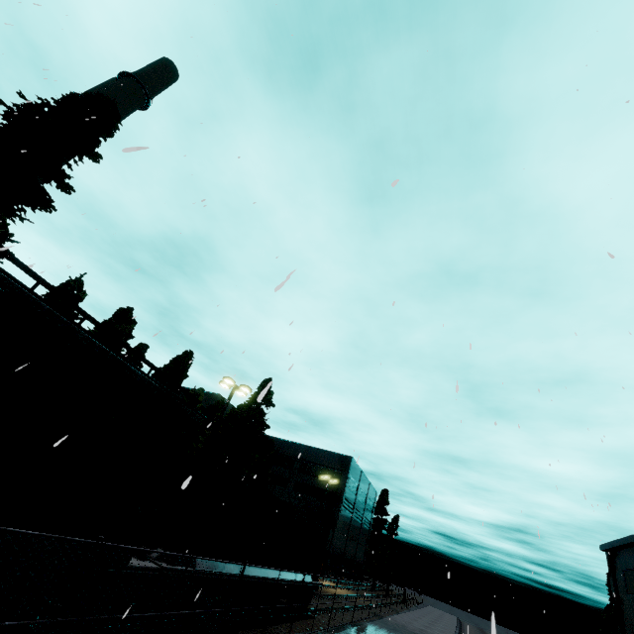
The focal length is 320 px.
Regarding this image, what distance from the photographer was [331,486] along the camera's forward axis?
47906 mm

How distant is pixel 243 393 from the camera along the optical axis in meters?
22.5

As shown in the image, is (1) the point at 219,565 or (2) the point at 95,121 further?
(2) the point at 95,121

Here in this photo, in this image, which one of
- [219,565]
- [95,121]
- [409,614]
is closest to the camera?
[219,565]

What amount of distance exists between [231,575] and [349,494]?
44680 mm

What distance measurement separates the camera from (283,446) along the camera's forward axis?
178ft

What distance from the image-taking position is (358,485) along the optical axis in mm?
54031

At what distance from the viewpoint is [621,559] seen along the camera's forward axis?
4350cm

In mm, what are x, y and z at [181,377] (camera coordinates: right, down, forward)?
(-14663, 6606, 34375)

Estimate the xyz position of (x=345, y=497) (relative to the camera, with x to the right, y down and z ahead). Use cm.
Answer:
(428, 2743, 4809)

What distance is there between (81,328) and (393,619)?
34817 mm

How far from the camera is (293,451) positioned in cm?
5312

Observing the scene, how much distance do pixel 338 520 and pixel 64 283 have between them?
1804 inches

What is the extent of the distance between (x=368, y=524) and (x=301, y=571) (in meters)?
55.5

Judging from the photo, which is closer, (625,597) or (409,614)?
(409,614)

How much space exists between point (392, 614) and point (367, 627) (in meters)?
15.5

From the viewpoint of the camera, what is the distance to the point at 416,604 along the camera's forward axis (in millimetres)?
53594

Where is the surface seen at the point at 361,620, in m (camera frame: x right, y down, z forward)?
(2.98, 20.55, 21.45)

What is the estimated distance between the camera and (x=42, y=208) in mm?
15219

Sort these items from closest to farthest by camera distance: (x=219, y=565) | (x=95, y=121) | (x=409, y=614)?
(x=219, y=565) < (x=95, y=121) < (x=409, y=614)

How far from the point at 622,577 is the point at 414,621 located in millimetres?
34588

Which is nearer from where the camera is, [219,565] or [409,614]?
[219,565]

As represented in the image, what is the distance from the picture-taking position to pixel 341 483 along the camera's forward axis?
4756 centimetres
